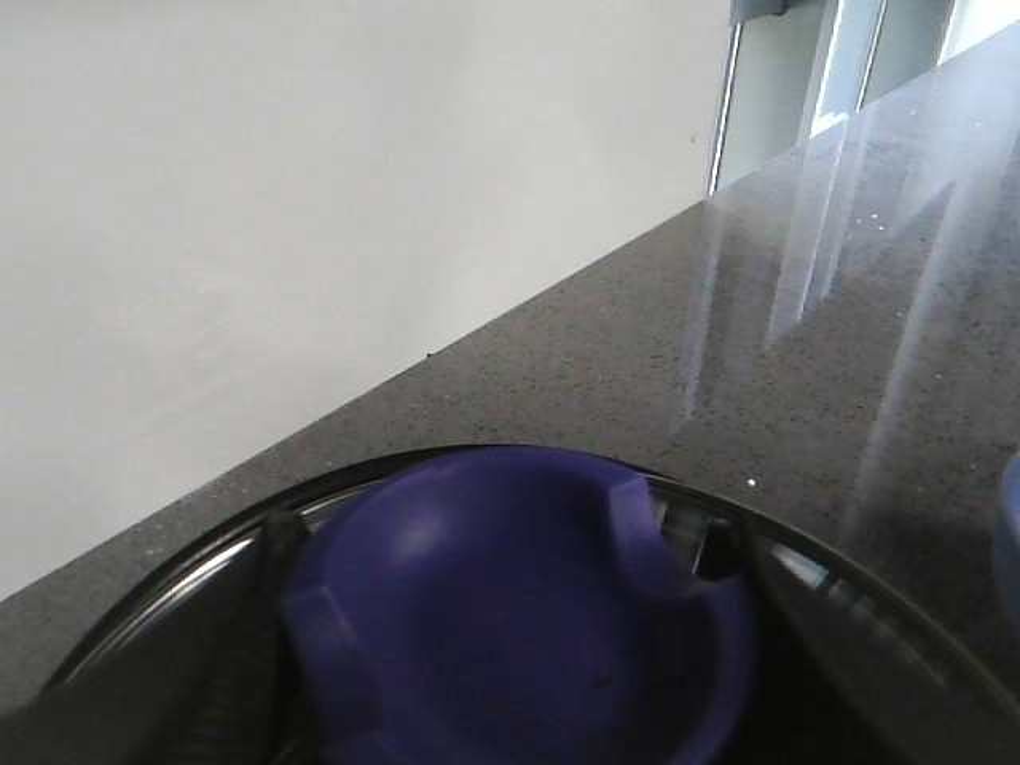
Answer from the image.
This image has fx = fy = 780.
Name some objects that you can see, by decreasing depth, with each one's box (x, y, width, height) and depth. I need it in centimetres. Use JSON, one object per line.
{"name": "blue object", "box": [284, 446, 470, 319], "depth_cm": 9.8}
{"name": "black round tray", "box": [49, 446, 971, 319], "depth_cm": 7.0}

